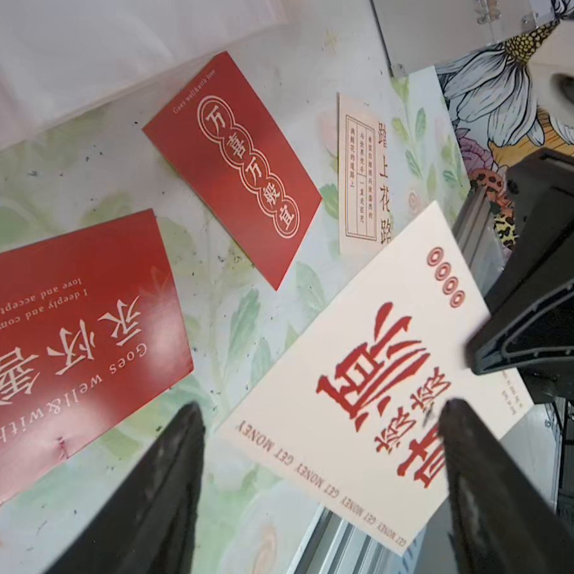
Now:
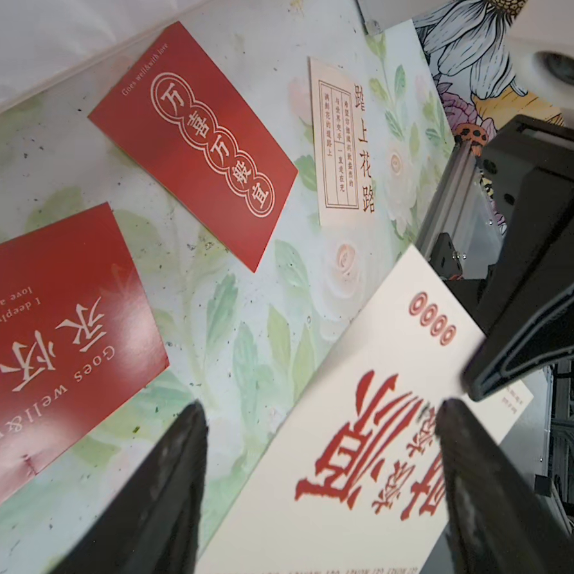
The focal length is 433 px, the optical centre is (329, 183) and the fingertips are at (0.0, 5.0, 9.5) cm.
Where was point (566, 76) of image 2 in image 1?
out of view
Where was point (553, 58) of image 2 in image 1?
[566, 82]
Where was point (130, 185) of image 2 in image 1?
[173, 195]
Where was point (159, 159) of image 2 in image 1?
[200, 174]
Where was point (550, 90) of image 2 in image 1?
[563, 111]
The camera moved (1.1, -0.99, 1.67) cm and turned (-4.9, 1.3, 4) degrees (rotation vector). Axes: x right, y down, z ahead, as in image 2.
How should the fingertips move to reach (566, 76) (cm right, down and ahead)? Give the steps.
Match in image 1: out of view, so can't triangulate
Depth ≈ 12.5 cm
Right of the camera ≈ 6.9 cm
Down from the camera ≈ -2.9 cm
From the fingertips = (right, down, depth) - fingertips = (6.9, -2.9, 12.5) - (0.0, 5.0, 9.5) = (6.9, -7.9, 3.0) cm
Between the fingers? no
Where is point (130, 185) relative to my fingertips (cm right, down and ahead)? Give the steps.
Match in image 1: (173, 195)
Lens distortion: small
Corrected for the turn = (173, 195) rotated by (4.9, -1.3, -4) degrees = (162, 169)
Parallax in x = 162 - 130 = 32 px
Pixels from centre = 162 - 329 = -167 px
Depth = (focal length · move right - pixels from centre · move ahead) / parallax = (433 · 1.1 - (-167) · 1.67) / 32 = (476.3 - (-278.89)) / 32 = 755.19 / 32 = 23.6 cm
Right of the camera = (x - centre x) · depth / focal length = (130 - 329) · 23.6 / 433 = -10.8 cm
Down from the camera = (y - centre y) · depth / focal length = (185 - 183) · 23.6 / 433 = 0.1 cm
From the fingertips = (right, down, depth) - fingertips = (-10.8, 0.1, 23.6) - (0.0, 5.0, 9.5) = (-10.8, -4.9, 14.1) cm
Between the fingers? no
